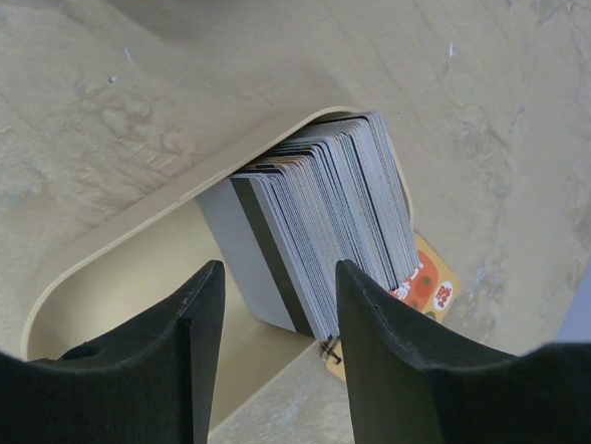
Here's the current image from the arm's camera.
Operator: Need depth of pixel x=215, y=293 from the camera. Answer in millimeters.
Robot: ~124 millimetres
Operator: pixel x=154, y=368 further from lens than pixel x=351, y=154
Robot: nope
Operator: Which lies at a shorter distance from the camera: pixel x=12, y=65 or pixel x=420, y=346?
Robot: pixel x=420, y=346
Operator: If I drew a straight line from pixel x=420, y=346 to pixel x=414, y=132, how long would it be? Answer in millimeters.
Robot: ~231 millimetres
